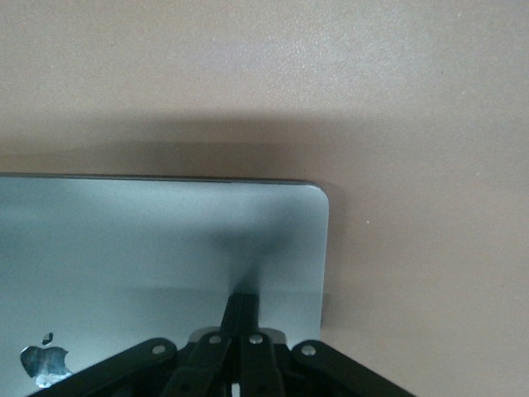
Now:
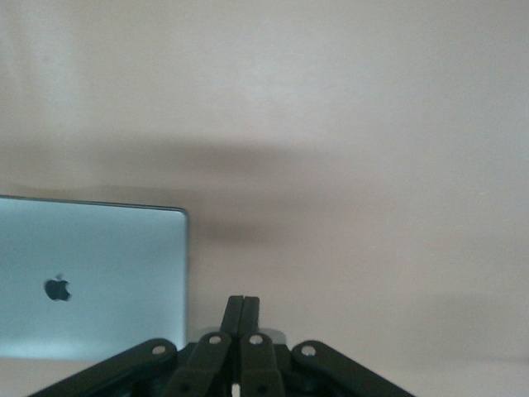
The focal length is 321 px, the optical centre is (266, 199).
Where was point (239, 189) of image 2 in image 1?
[466, 126]
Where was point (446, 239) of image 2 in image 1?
out of view
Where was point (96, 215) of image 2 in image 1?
[113, 208]
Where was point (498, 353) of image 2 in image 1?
out of view
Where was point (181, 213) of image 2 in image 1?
[320, 195]
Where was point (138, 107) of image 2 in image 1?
out of view
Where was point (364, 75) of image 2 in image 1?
out of view
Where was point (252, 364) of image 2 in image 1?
on the gripper
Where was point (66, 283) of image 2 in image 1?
[65, 355]
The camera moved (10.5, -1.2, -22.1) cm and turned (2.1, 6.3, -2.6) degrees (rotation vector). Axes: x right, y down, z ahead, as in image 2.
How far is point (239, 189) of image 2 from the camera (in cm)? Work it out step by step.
Match in image 1: (466, 126)
Lens distortion: small
Without the rotation = (466, 126) rotated by (-2.1, -6.3, 2.6) degrees = (421, 150)
Disparity in x = 421 - 239 = 182 px
Pixels from centre = 421 - 266 = 155 px
Depth = (focal length × move right - pixels from centre × move ahead) / disparity = (321 × 10.5 - 155 × (-22.1)) / 182 = (3370.5 - (-3425.5)) / 182 = 6796 / 182 = 37.3 cm
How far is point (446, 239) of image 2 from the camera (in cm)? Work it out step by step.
Match in image 1: out of view, so can't triangulate
Estimated depth ≈ 39.8 cm
